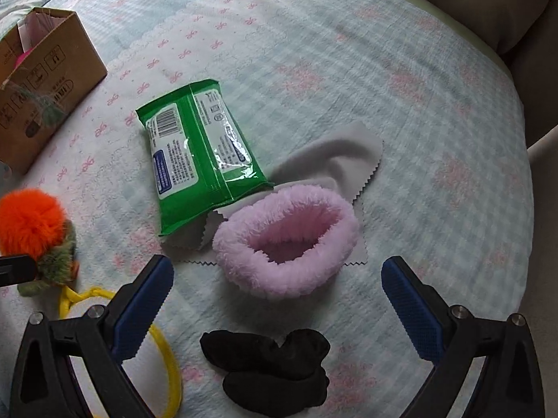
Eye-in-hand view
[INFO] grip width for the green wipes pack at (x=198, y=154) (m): 0.06
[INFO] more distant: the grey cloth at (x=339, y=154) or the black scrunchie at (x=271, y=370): grey cloth
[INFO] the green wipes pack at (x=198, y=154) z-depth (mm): 155
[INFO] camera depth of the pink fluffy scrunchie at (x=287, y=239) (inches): 5
